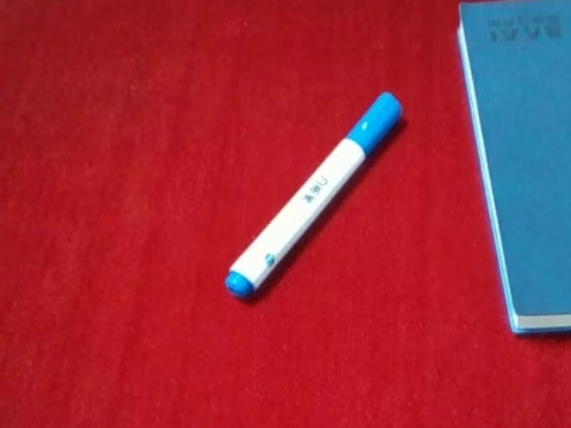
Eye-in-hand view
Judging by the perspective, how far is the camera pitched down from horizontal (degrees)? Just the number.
56

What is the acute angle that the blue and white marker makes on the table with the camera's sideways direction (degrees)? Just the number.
53

